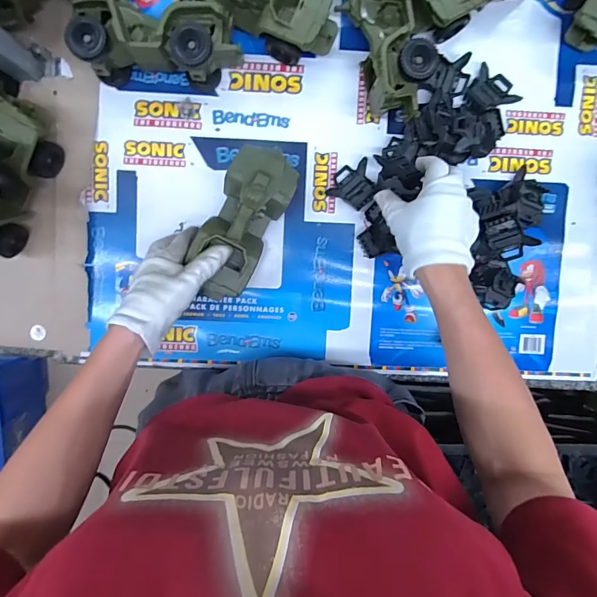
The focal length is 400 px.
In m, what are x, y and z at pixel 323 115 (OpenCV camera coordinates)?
(0.032, -0.240, 0.512)

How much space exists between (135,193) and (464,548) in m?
0.506

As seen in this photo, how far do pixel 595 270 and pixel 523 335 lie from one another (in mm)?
135

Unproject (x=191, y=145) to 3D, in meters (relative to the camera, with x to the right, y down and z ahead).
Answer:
(-0.141, -0.201, 0.509)

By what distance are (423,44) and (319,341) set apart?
0.371 meters

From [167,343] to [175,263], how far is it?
0.145 metres

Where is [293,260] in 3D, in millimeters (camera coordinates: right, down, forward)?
(-7, -52, 531)

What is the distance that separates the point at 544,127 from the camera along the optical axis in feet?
1.710

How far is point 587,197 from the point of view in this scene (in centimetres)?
53.9

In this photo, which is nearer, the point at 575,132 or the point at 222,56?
the point at 222,56

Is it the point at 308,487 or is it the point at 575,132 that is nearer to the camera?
the point at 308,487

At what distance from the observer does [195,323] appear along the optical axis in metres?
0.537

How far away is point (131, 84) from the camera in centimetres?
50.0

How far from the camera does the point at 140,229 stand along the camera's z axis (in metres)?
0.518

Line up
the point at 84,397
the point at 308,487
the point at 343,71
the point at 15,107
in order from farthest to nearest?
the point at 343,71, the point at 15,107, the point at 84,397, the point at 308,487

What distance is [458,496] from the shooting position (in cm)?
32.8

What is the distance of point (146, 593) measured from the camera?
172 mm

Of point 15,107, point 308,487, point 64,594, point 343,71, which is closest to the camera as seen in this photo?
point 64,594

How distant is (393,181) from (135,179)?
13.03 inches

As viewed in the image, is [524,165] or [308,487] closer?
[308,487]

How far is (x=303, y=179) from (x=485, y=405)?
0.340 m

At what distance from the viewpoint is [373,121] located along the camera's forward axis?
0.514 m

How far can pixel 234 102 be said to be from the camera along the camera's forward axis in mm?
506
